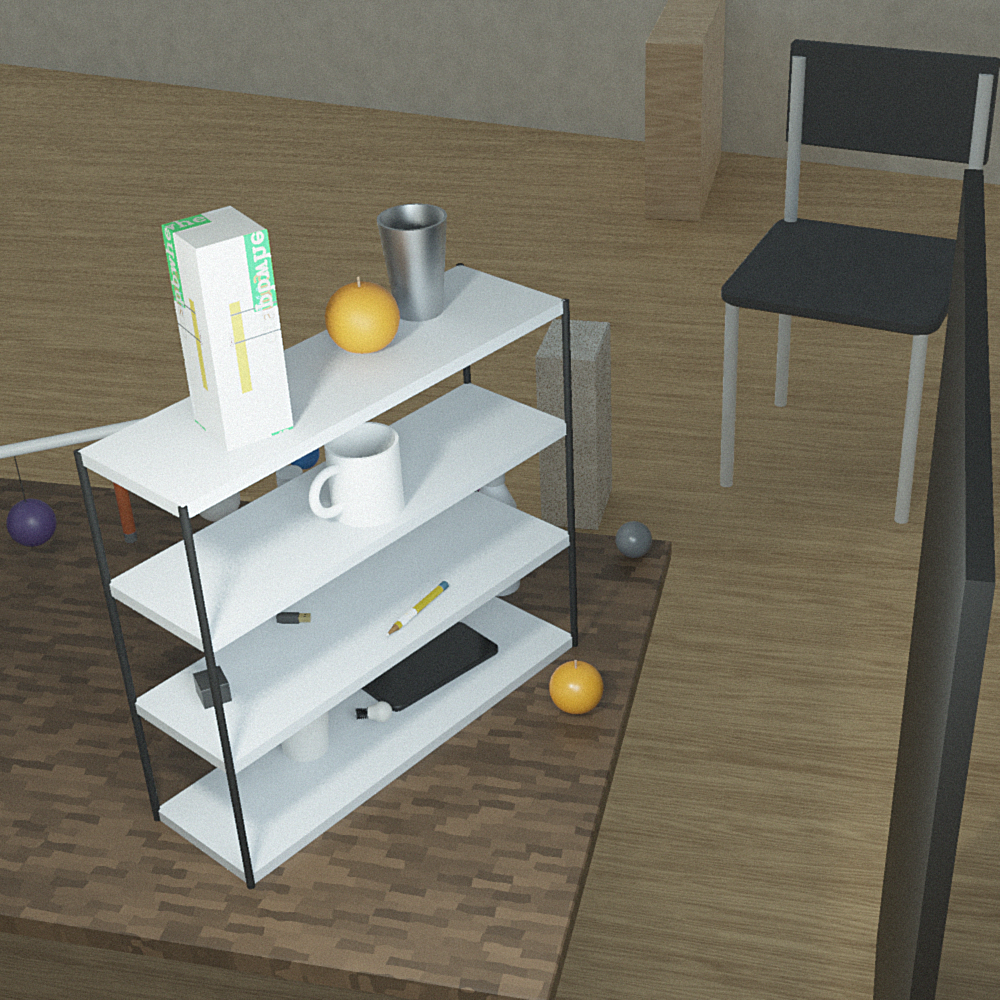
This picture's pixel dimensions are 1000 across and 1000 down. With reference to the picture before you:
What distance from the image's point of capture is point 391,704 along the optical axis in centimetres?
179.2

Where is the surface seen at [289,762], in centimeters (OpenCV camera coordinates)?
(-22.7, 28.3, 173.0)

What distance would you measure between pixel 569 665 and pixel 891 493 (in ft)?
5.914

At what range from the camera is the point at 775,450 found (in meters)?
3.579

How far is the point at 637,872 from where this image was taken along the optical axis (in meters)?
2.521

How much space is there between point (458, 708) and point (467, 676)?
0.057m

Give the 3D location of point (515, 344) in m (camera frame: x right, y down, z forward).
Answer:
(0.039, -0.395, 4.075)

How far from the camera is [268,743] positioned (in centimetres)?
154.4

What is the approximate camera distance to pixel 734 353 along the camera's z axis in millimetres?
3288

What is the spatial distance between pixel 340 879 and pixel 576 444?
1.737 m

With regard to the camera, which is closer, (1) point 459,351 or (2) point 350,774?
(1) point 459,351

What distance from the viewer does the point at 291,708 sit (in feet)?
5.184

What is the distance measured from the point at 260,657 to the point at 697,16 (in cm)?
344.1

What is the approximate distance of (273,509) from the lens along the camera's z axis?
1619 mm

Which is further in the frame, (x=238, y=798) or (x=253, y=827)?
(x=253, y=827)

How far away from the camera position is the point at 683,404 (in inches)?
148.59

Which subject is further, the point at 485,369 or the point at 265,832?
the point at 485,369
